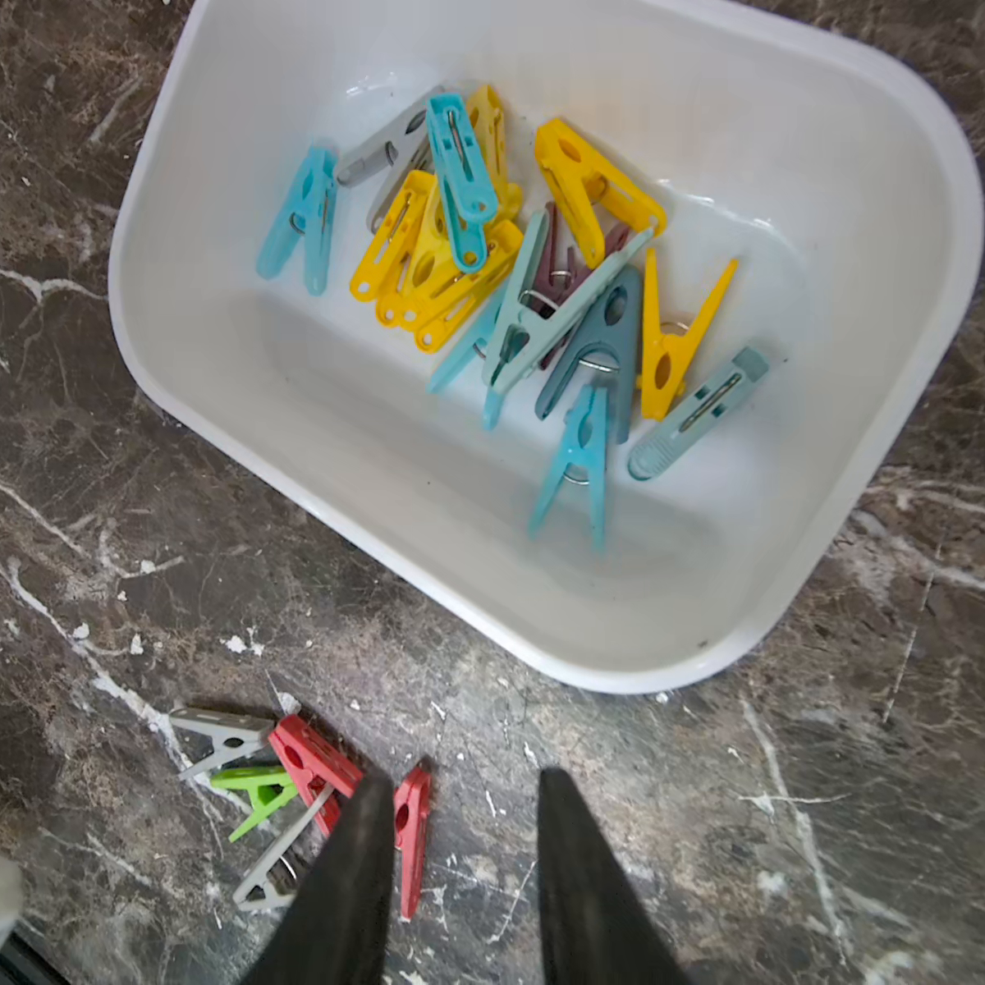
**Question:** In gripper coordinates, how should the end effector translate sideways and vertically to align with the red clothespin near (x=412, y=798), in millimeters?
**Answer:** 22 mm to the left, then 119 mm down

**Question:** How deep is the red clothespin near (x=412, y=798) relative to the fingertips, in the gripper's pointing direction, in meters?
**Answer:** about 0.087 m

